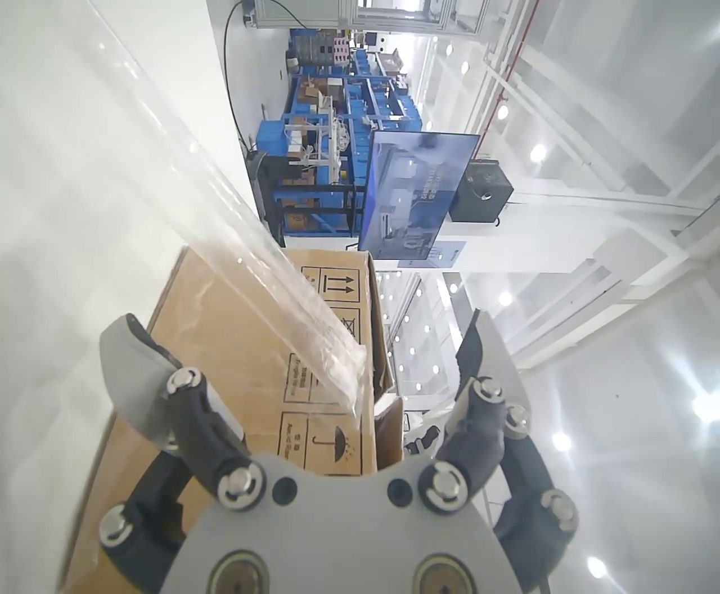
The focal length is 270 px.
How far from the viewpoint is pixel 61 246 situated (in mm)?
117

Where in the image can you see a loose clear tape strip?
(314, 337)

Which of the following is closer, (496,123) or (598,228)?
(598,228)

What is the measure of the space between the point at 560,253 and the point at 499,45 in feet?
11.649

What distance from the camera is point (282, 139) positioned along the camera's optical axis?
8.643 feet

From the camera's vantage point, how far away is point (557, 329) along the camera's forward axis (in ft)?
14.235

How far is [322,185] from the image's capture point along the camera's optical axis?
2.475 meters

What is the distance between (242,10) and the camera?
2.000m

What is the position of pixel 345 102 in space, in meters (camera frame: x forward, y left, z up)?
(3.951, -0.025, 3.009)

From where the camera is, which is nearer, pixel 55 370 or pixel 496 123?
pixel 55 370

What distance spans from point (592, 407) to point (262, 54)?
6486 mm

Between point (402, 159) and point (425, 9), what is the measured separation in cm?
195.6

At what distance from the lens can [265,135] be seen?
261.1 centimetres

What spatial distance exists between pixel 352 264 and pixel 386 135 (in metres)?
2.121

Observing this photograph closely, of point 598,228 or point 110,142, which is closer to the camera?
point 110,142

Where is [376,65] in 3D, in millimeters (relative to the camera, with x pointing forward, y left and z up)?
(4875, -605, 4464)

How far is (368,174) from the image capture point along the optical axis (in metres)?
2.225

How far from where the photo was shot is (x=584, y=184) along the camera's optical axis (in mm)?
3766
